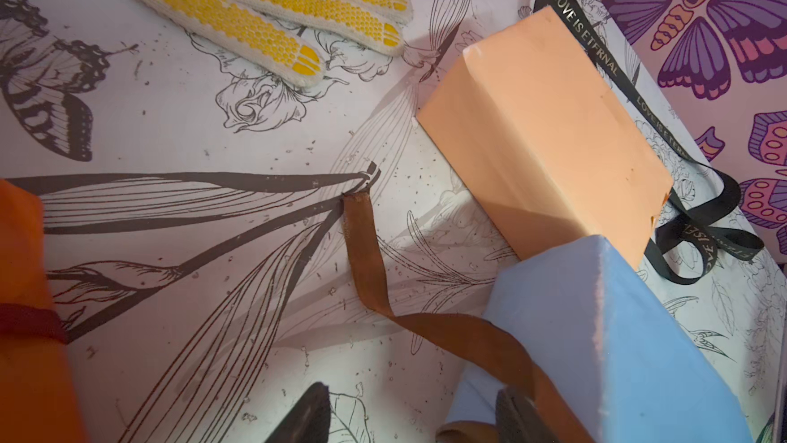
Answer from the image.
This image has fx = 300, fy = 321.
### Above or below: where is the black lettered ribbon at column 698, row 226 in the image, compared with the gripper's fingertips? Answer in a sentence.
In the image, the black lettered ribbon at column 698, row 226 is above the gripper's fingertips.

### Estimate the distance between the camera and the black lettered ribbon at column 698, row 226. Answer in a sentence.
The range from the camera to the black lettered ribbon at column 698, row 226 is 326 mm.

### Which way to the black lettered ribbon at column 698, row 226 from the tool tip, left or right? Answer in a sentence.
The side of the gripper that the black lettered ribbon at column 698, row 226 is on is the right.

